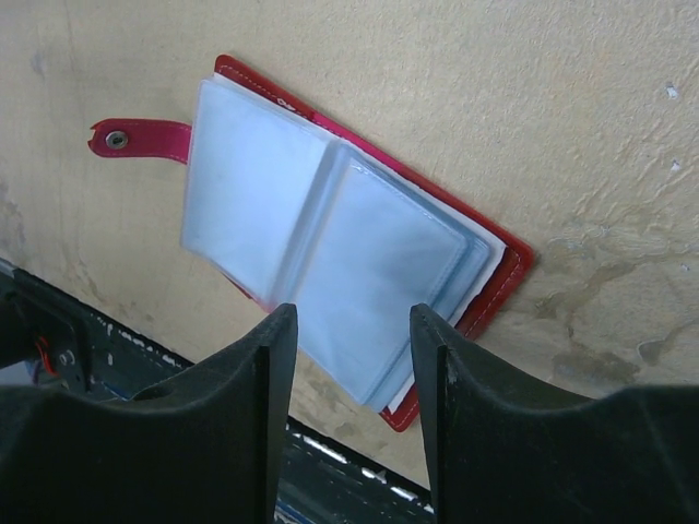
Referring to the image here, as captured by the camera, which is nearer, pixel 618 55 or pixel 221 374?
pixel 221 374

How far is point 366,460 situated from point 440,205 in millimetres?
139

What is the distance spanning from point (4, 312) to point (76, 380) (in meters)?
0.09

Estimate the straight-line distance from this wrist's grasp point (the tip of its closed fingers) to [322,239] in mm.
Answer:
46

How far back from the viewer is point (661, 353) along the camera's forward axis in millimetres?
131

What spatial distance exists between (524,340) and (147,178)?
0.739 ft

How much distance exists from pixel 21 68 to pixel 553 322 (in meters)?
0.38

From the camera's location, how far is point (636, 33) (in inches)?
4.47

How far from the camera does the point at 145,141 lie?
0.663 ft

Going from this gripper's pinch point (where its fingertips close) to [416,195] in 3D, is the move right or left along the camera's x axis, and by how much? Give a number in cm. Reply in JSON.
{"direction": "right", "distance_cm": 2.3}

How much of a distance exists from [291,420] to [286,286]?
8.9 cm

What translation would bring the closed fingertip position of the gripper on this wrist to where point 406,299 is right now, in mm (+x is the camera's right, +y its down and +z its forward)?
(21, -3, 18)

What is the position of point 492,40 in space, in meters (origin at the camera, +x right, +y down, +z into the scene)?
(0.042, -0.071, 0.133)

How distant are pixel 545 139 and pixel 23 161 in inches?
15.35

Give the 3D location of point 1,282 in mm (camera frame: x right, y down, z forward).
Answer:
(-349, 14, 416)

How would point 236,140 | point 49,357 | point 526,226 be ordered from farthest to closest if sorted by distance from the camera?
point 49,357, point 236,140, point 526,226

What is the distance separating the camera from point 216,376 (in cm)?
8.4

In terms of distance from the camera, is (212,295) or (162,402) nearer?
(162,402)

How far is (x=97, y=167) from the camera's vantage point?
28.2cm

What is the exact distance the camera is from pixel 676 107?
0.372ft

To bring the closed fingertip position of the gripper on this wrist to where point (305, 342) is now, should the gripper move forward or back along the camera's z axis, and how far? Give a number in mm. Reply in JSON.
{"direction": "forward", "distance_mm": 53}

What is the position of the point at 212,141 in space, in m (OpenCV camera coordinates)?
(-0.066, -0.057, 0.194)

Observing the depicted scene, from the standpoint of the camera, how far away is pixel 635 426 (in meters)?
0.04

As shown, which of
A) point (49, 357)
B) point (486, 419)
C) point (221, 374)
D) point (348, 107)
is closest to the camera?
point (486, 419)

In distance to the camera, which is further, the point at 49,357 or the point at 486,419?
the point at 49,357

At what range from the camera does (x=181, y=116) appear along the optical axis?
0.22 m

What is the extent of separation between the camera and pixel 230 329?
0.25 m
